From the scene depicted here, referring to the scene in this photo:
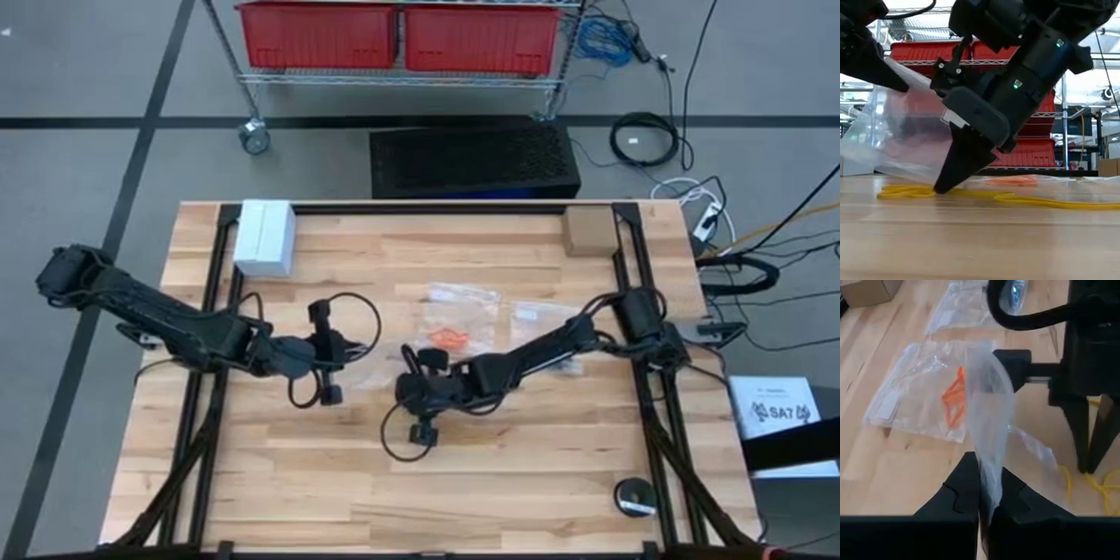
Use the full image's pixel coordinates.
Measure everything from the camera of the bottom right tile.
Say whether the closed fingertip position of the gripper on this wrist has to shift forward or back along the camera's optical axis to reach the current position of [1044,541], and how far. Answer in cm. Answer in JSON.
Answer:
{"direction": "back", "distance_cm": 6.5}

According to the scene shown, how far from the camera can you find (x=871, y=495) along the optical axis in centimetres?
25.7

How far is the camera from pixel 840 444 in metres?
0.307

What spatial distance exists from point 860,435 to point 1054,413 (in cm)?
23.5

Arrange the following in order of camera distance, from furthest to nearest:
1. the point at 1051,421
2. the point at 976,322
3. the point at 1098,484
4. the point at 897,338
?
the point at 897,338
the point at 976,322
the point at 1051,421
the point at 1098,484

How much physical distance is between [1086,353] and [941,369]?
231 millimetres

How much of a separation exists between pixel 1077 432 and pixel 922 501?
0.158 meters

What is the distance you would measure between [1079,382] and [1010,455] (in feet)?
0.387

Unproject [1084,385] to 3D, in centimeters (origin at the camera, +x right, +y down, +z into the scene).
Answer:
(6.3, -2.1, 16.1)

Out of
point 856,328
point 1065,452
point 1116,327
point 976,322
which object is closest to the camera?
point 1116,327

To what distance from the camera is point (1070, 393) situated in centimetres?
20.7

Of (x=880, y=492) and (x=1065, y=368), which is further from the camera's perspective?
(x=880, y=492)

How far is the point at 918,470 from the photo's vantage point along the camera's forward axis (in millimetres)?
266

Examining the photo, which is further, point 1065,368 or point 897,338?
point 897,338

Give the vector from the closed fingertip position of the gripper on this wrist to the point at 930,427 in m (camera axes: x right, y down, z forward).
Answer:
(-0.058, -0.011, 0.186)

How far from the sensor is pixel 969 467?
0.089 metres

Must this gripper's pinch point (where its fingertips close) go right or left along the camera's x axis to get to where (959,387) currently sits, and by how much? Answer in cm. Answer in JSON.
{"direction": "left", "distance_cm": 2.5}

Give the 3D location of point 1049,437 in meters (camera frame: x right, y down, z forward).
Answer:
(0.070, 0.018, 0.264)

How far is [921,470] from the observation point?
0.870 feet

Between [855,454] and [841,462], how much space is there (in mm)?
18

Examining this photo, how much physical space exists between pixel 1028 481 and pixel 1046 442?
46 millimetres

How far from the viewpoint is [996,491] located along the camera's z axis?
7.2 cm

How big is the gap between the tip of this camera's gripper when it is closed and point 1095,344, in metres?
0.096

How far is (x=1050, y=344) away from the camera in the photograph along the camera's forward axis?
343 mm

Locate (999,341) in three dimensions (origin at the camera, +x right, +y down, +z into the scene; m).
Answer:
(0.027, -0.112, 0.366)

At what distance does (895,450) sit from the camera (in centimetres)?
28.6

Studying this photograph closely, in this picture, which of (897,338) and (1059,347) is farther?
(897,338)
